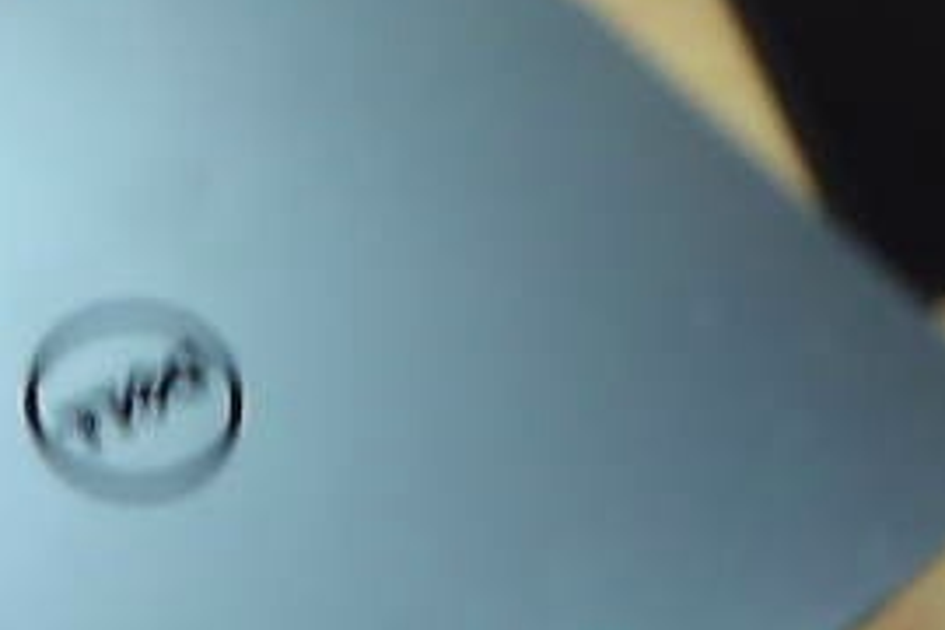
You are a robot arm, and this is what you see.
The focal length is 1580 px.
(1) Suppose someone rolled the black phone directly at the silver laptop. Would it head toward the left or right of the photo?
Solution: left
(2) If x runs from the photo's left edge rightward, is the black phone's x minus the silver laptop's x negative?
Solution: no
(3) If the left and right halves of the photo were swapped, would the Dell logo end up in the right half?
Solution: yes
(4) If the photo is trimmed a little at a time from the top, which of the black phone or the Dell logo gets cut off first?
Solution: the black phone
(5) Suppose a robot must pull the Dell logo, not push it, so it lines up with the image centre. Which side of the Dell logo should the gripper hold, right or left?
Solution: right
